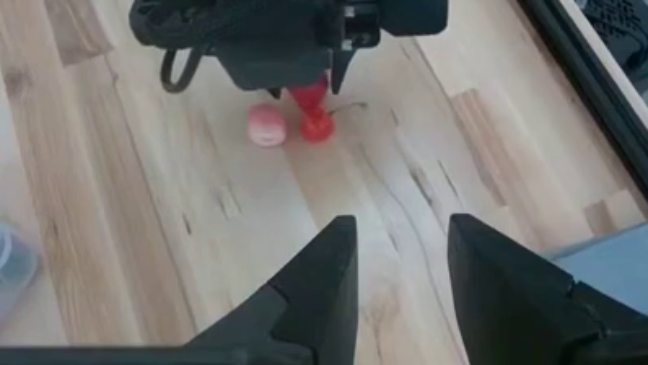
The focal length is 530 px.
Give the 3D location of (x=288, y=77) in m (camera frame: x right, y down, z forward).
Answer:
(-0.019, -0.058, 0.288)

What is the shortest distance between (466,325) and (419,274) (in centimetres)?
27.4

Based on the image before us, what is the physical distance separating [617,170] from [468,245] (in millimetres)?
350

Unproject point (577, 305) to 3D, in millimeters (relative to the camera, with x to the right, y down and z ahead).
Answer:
(32, 16, 67)

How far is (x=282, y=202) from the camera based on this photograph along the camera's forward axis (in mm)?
379

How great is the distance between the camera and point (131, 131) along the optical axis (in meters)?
0.396

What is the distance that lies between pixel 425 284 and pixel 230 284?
131mm

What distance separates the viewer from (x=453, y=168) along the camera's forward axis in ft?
1.258

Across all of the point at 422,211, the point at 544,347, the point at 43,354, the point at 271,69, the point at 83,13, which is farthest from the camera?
the point at 83,13

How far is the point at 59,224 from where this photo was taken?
1.237ft

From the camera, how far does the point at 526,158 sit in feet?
1.261

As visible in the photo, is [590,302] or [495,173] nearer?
[590,302]

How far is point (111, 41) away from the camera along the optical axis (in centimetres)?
41.8

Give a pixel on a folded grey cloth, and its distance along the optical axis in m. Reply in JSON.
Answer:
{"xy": [640, 266], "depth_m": 0.339}

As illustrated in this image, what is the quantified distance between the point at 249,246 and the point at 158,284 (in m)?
0.064

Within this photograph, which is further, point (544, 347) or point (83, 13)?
point (83, 13)

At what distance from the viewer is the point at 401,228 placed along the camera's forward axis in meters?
0.372

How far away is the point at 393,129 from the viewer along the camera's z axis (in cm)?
39.3
